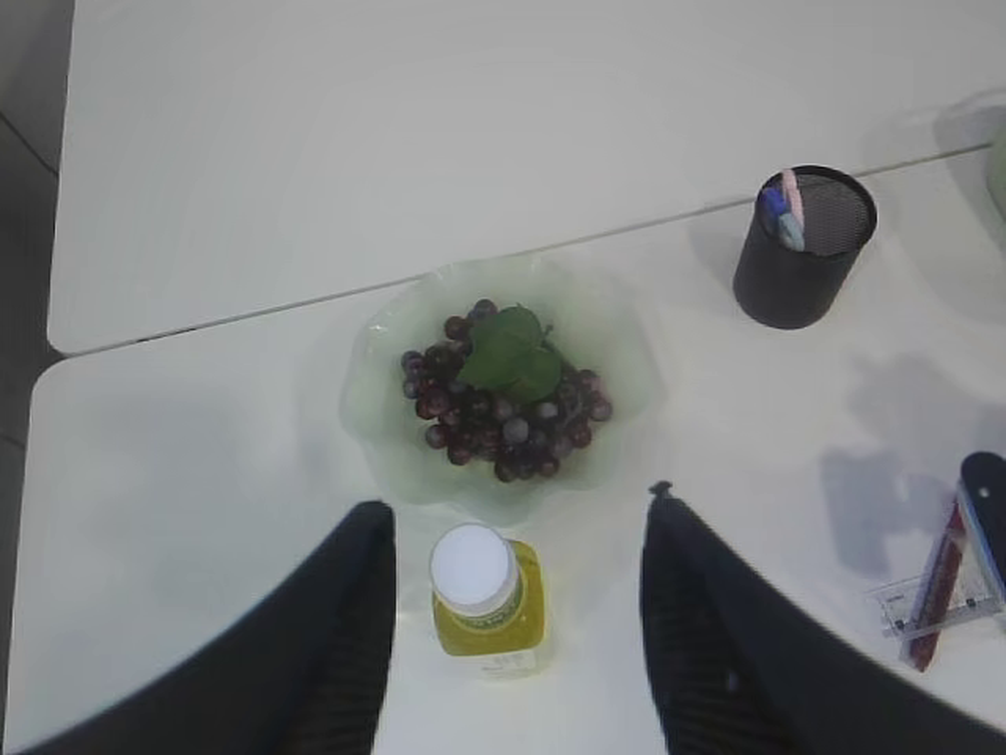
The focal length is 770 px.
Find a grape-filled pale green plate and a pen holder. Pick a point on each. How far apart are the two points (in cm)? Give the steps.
Grape-filled pale green plate: pixel (588, 310), depth ≈ 60.5 cm
Pen holder: pixel (783, 287), depth ≈ 57.5 cm
Difference in the image plane ≈ 14.2 cm
Depth difference = 60.5 - 57.5 = 3.0 cm
Distance = sqrt(difference in the image plane^2 + depth difference^2) = sqrt(14.2^2 + 3.0^2) = 14.5 cm
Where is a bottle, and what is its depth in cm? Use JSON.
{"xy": [488, 574], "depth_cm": 35.5}
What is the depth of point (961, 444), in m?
0.57
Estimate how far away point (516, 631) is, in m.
0.40
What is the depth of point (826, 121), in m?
0.72
